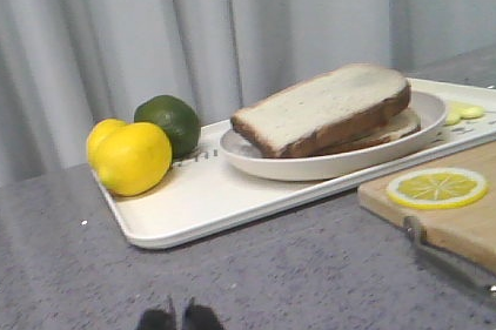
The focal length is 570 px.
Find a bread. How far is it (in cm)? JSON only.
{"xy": [326, 110], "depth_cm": 47.8}
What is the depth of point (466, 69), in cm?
69.1
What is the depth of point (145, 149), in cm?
51.5
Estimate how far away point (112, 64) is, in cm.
70.2
